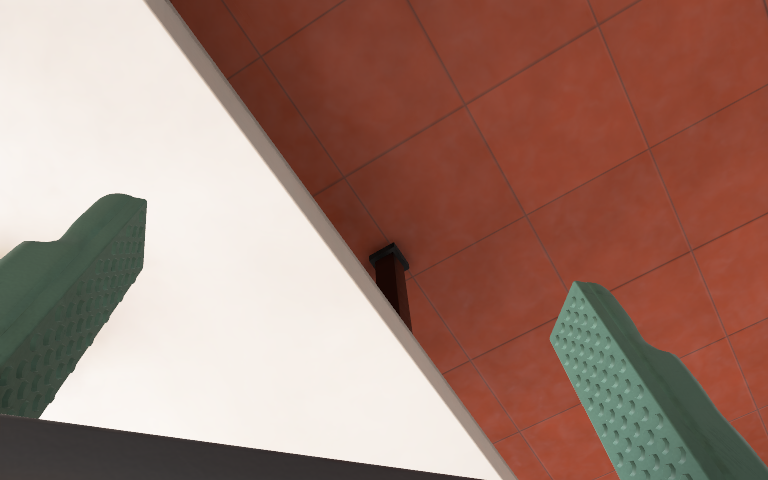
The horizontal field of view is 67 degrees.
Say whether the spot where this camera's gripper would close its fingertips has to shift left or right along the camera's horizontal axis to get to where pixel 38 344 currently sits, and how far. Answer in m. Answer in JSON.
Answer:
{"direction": "left", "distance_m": 0.050}

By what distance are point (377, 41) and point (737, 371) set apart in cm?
129.2

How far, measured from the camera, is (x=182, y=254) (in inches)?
19.46

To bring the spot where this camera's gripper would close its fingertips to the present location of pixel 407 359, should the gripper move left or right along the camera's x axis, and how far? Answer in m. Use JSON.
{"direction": "right", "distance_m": 0.028}

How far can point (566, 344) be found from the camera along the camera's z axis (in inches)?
6.00

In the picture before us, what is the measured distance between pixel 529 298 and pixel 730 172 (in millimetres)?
530

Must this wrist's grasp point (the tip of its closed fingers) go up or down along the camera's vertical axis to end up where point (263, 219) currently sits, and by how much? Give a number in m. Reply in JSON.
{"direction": "up", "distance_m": 0.026}

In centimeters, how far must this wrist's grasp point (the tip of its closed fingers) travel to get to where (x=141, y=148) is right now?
36.0

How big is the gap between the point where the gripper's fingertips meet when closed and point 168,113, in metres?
0.345

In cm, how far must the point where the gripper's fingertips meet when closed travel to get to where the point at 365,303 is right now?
37.4

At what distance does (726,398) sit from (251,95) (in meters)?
1.486

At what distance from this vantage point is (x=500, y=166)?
1.275 m

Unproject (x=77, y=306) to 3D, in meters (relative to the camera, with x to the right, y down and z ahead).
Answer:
(-0.057, 0.012, 0.108)

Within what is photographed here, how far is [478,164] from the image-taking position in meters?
1.271

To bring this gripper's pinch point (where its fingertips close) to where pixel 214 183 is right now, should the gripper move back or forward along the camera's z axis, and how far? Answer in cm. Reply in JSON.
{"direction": "forward", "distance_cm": 31.4}

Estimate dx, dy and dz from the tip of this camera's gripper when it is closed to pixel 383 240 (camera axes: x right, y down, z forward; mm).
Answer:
(4, -8, 1194)

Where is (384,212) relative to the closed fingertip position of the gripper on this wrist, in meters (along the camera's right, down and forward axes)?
(0.007, -0.071, 1.162)

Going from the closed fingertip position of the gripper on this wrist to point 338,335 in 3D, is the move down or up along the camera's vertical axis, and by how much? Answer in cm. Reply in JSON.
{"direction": "down", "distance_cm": 8.0}

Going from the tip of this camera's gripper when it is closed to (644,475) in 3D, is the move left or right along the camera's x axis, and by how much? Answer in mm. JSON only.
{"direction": "right", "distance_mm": 55}

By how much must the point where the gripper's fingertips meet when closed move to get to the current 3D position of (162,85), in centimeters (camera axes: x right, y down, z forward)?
(-16.0, -12.4, 27.8)
